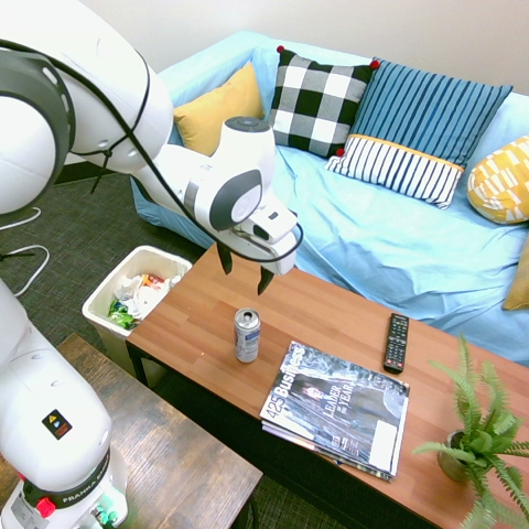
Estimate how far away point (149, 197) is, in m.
0.675
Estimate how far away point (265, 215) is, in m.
0.713
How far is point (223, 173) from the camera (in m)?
0.602
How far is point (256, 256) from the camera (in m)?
0.782
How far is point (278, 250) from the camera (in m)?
0.719
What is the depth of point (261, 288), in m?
0.841
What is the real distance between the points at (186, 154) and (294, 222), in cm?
21.3
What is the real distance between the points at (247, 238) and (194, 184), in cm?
19.7
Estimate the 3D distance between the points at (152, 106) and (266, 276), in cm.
47.0
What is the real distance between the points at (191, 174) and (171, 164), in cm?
3.9
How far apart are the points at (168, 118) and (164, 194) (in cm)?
22.6
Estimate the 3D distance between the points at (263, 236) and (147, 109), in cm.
35.9
